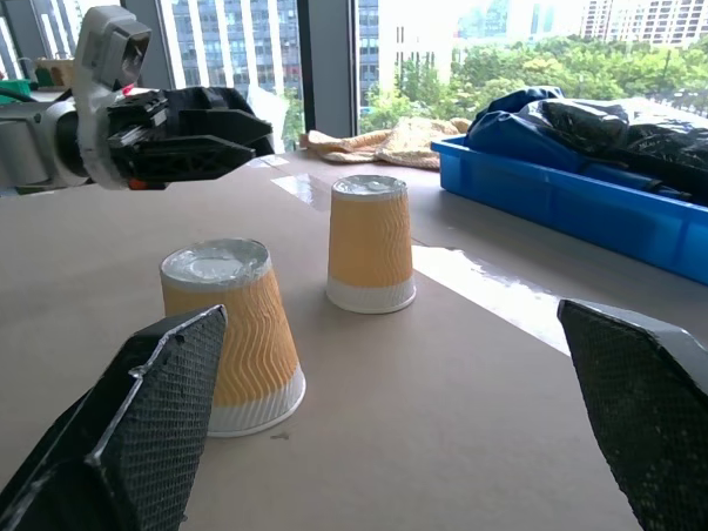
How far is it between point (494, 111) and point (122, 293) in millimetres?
448

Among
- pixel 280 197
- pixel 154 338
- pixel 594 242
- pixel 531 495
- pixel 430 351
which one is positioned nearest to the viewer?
pixel 154 338

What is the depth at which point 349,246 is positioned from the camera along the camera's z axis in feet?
1.08

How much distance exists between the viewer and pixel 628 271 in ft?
1.26

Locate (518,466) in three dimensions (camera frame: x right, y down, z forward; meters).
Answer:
(0.074, 0.091, 0.209)

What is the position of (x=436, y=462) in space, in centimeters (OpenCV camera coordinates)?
(3.8, 9.0, 21.2)

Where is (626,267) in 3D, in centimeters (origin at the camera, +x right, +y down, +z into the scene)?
(23.0, 0.2, 39.3)

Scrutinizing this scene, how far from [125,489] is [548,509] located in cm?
18.3

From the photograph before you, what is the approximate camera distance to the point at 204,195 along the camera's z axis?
60.9cm

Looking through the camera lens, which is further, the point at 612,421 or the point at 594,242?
the point at 594,242

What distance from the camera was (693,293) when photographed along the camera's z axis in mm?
350

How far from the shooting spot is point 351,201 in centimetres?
31.9

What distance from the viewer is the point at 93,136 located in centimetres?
30.0

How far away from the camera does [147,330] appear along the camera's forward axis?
0.08m

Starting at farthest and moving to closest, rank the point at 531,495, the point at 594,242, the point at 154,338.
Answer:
the point at 594,242 > the point at 531,495 > the point at 154,338

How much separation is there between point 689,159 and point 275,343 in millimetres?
392

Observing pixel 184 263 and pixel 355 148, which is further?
pixel 355 148

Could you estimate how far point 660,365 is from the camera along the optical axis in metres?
0.07

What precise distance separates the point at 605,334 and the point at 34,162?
363 mm

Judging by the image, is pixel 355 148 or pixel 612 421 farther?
pixel 355 148

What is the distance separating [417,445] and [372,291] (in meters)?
0.13

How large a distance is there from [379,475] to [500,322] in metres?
0.15

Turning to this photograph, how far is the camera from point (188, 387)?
0.08m
